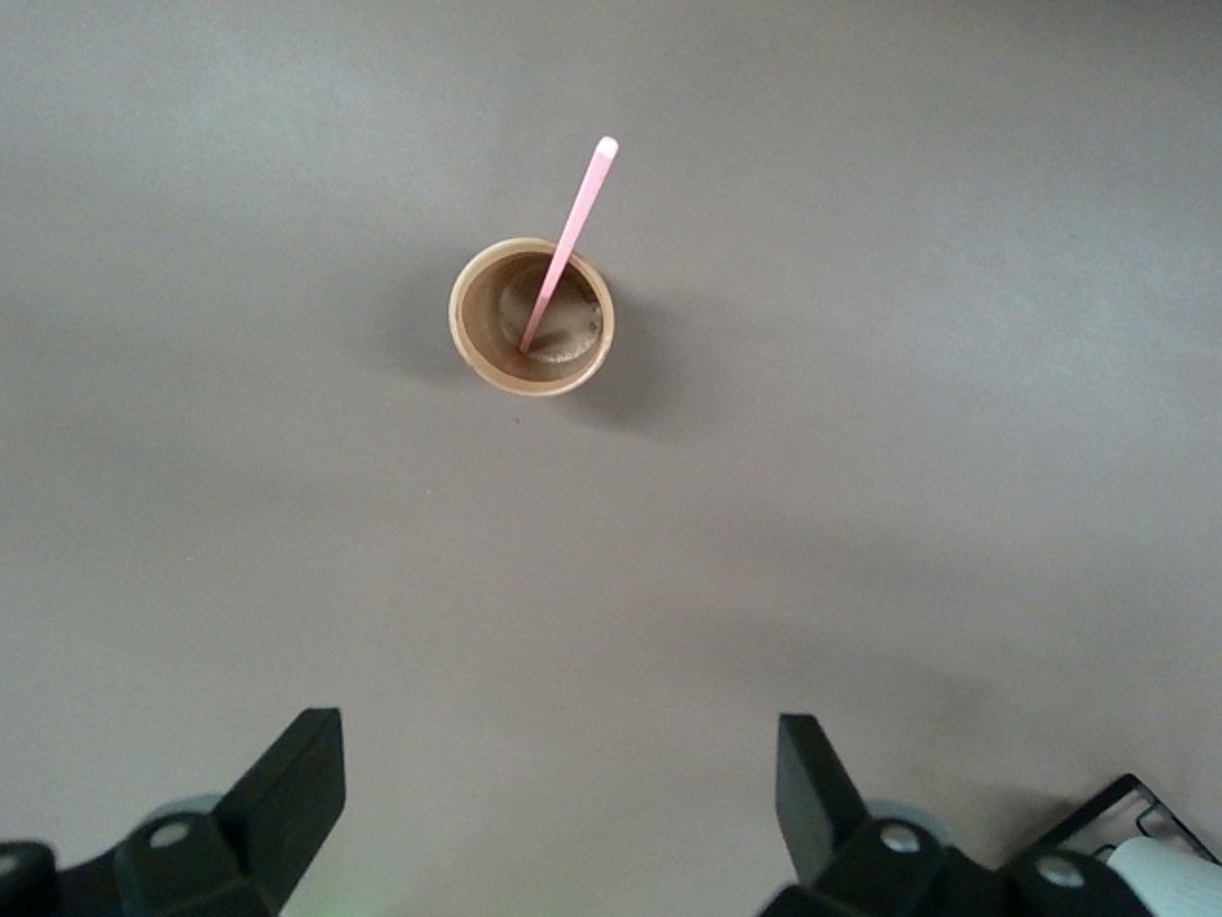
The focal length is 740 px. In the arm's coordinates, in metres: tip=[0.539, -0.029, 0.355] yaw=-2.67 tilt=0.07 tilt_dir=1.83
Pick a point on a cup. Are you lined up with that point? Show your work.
Cup: at (510, 295)
Going straight down, the gripper lands at: (603, 450)
Offset right in the image ≈ -0.058 m
Offset up in the image ≈ 0.106 m
Image right, in the arm's axes = (cos(yaw), sin(yaw)) = (cos(-2.67), sin(-2.67)) = (-0.891, -0.454)
Image up, in the arm's axes = (-sin(yaw), cos(yaw)) = (0.454, -0.891)
Move = offset right * image right + offset up * image up = -0.058 * (-0.891, -0.454) + 0.106 * (0.454, -0.891) = (0.100, -0.068) m
New position = tip + move = (0.539, -0.029) + (0.100, -0.068) = (0.639, -0.097) m
Length of the move = sqrt(0.100^2 + (-0.068)^2) = 0.121 m
Lined up (within 0.02 m)? 0.121 >= 0.02, so no
